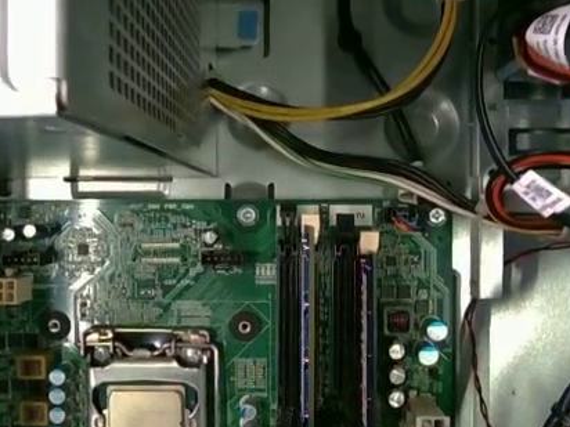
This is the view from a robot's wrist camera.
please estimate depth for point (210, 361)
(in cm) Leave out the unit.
21
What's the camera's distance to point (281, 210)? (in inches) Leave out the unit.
8
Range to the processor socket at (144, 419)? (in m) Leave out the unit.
0.21
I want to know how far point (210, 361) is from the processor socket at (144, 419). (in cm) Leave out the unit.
3
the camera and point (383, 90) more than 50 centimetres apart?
no
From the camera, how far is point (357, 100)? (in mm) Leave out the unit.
222
